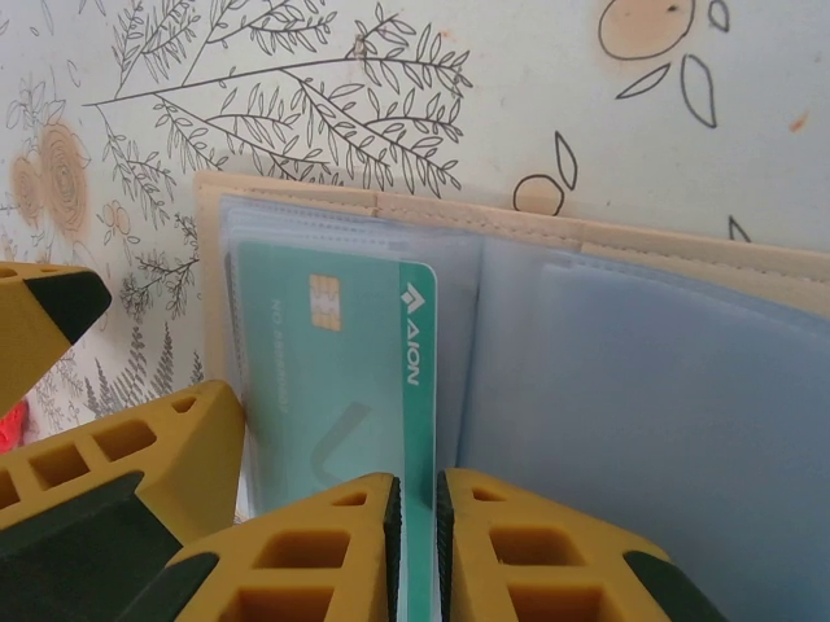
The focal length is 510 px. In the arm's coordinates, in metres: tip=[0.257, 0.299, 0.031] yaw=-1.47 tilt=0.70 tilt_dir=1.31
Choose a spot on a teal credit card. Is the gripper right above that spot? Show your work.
Teal credit card: pixel (335, 327)
Spot straight below the gripper: (455, 469)
Gap right in the picture ≈ -0.025 m
Gap up in the picture ≈ 0.027 m
Picture right, in the arm's axes = (cos(yaw), sin(yaw)) = (cos(-1.47), sin(-1.47)) = (0.101, -0.995)
Picture up, in the arm's axes = (-sin(yaw), cos(yaw)) = (0.995, 0.101)
Move = gap right × picture right + gap up × picture up = -0.025 × (0.101, -0.995) + 0.027 × (0.995, 0.101) = (0.024, 0.028) m
Target = tip + move = (0.257, 0.299) + (0.024, 0.028) = (0.281, 0.327) m
Length of the move = √(0.024² + 0.028²) = 0.037 m
Lined up (within 0.02 m)? 0.037 ≥ 0.02, so no
